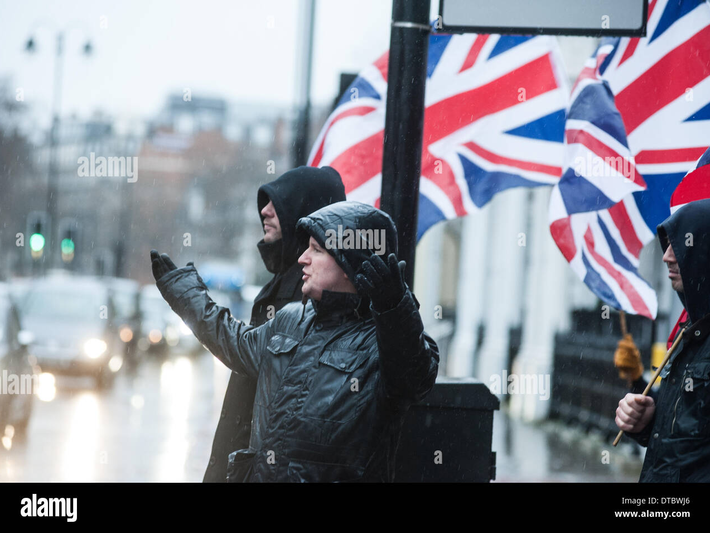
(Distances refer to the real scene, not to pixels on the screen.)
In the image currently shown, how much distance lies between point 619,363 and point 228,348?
1.92 m

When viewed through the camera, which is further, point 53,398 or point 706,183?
point 53,398

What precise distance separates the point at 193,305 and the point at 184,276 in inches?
5.4

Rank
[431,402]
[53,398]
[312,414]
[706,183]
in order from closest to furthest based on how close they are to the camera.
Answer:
[312,414], [431,402], [706,183], [53,398]

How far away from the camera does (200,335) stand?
130 inches

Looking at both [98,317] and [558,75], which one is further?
[98,317]

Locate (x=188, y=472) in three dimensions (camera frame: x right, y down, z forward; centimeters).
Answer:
(-167, 207, 963)

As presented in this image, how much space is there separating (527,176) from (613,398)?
7.18 m

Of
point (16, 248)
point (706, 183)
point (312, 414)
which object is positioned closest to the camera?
point (312, 414)

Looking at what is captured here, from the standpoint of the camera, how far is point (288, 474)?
2.83 m

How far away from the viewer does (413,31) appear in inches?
144

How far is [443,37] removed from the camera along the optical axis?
19.1ft

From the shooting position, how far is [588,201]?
209 inches

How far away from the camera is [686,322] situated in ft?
11.6

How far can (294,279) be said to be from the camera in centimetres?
364

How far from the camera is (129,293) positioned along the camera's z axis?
2813 centimetres

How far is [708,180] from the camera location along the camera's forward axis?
15.6 feet

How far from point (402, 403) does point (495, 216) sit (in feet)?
50.9

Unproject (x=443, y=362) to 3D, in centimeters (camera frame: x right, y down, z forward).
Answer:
(171, 185, 1844)

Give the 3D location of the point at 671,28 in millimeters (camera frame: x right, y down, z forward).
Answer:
(1845, -1387, 5574)

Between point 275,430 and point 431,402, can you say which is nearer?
point 275,430

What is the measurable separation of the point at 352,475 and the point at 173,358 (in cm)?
2921

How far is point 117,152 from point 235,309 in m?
29.7
